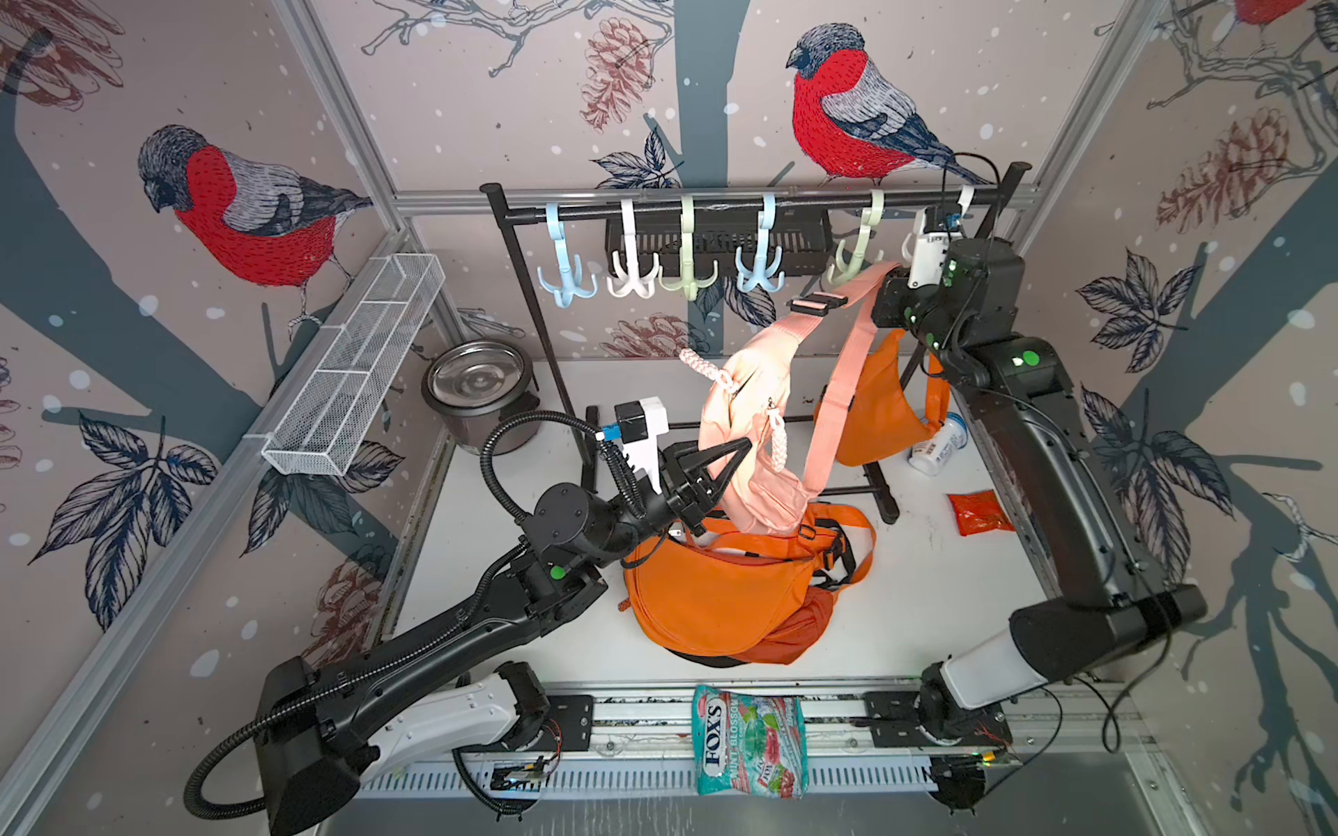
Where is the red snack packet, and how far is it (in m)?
(975, 512), 0.945 m
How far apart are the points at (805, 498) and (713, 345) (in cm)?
65.5
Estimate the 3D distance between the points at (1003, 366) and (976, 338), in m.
0.05
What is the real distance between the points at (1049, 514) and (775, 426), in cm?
25.2
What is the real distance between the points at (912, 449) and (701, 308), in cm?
54.9
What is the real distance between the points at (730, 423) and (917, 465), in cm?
67.0
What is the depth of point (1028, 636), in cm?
47.5
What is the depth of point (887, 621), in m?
0.84
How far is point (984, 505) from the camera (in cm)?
95.7
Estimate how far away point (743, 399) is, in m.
0.51
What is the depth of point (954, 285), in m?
0.50
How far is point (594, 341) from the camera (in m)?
1.25
